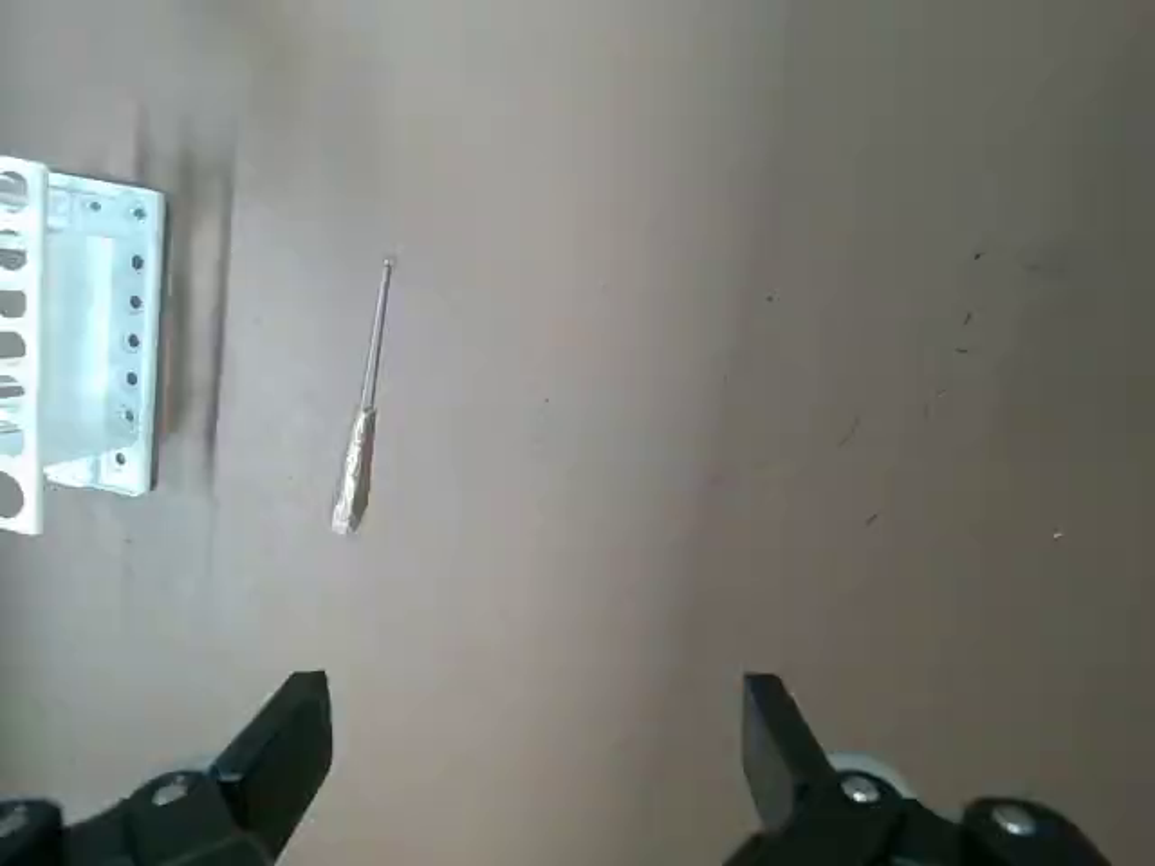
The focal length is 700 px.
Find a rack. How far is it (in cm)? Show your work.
Location: (82, 343)
Opposite edges: (83, 177), (83, 488)
Span in the image = 488 - 177 = 311 px
Physical span ≈ 22.1 cm
Distance = focal length * physical span / span in the image = 700 * 22.1 / 311 = 49.7 cm
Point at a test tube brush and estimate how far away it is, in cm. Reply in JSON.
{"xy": [358, 428], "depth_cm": 48.8}
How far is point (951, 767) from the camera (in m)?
0.471
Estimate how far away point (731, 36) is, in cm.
40.9
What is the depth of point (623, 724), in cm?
50.0
